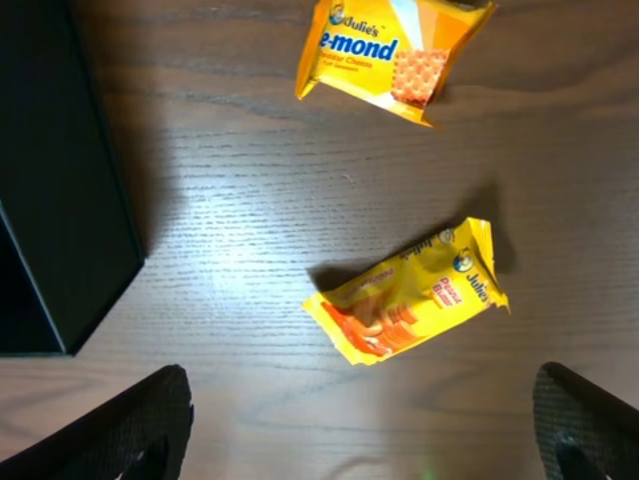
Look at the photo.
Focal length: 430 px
Input: If you were moving the box seen at (37,254) instead, would you move it left or right, as the camera sees it, to put it dead centre?
Output: Right
Input: Suppose the image is a map with north at the bottom. Is the yellow-and-red packet seen at (384,44) north of the yellow snack packet seen at (429,287)?
Output: No
Input: Would swinging the camera left bring the box seen at (37,254) closer to the middle of the image?
Output: Yes
Input: With col = int(2 * x / width), which index would the yellow snack packet seen at (429,287) get, column 0 or column 1?
Output: Column 1
